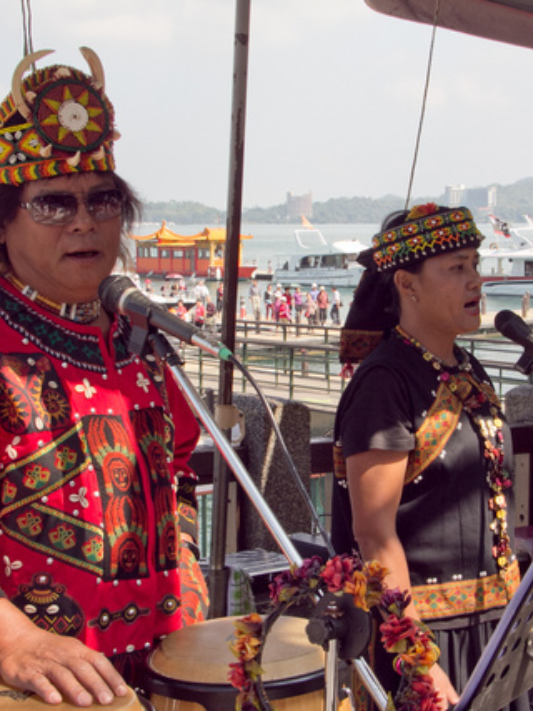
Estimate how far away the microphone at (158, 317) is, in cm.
186.9
